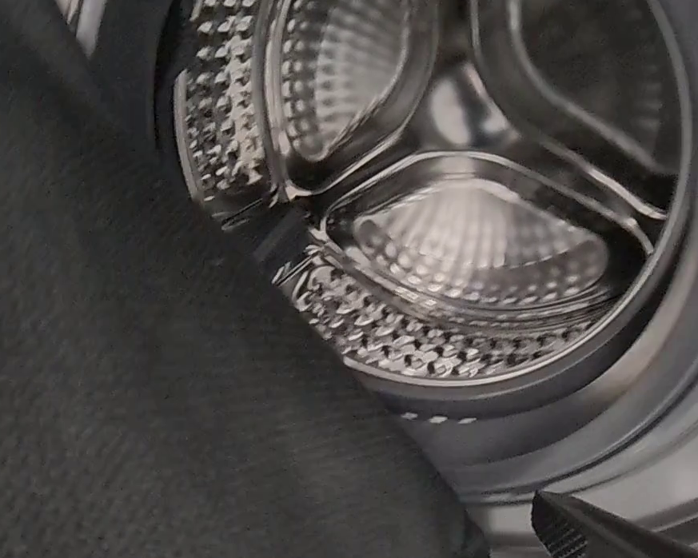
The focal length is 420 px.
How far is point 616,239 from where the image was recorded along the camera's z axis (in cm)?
37.7

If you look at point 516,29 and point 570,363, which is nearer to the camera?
point 570,363

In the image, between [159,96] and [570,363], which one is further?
[159,96]

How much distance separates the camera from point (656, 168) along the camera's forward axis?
0.330 meters

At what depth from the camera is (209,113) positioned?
43.4 cm

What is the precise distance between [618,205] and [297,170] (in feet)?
1.223

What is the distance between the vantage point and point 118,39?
0.179 meters

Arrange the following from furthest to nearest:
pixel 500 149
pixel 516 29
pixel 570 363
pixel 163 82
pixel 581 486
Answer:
pixel 500 149 > pixel 516 29 > pixel 163 82 > pixel 570 363 > pixel 581 486

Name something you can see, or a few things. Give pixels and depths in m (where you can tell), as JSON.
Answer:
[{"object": "steel drum", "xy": [455, 154], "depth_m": 0.408}, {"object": "black garment", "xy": [39, 348]}]

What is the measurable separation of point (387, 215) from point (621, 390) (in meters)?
0.372

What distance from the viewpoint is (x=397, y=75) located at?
1.278 ft

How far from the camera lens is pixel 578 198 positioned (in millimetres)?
374

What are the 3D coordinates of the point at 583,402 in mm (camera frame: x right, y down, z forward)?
(107, 55, 170)

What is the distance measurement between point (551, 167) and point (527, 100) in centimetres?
6.8

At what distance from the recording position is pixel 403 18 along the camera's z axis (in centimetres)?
36.4

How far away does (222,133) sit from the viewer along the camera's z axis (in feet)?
1.506

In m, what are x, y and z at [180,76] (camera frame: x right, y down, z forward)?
(-0.110, -0.135, 0.245)

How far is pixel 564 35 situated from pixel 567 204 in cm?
15.8
